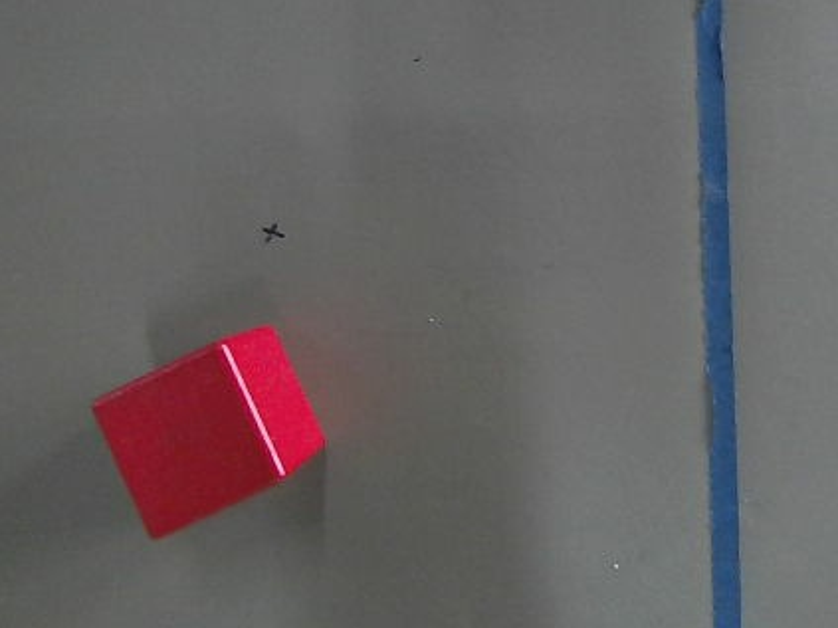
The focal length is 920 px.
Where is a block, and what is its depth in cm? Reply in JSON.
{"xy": [216, 424], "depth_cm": 29.1}
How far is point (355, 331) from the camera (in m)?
0.340
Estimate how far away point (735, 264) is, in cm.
33.2
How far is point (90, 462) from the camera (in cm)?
34.5
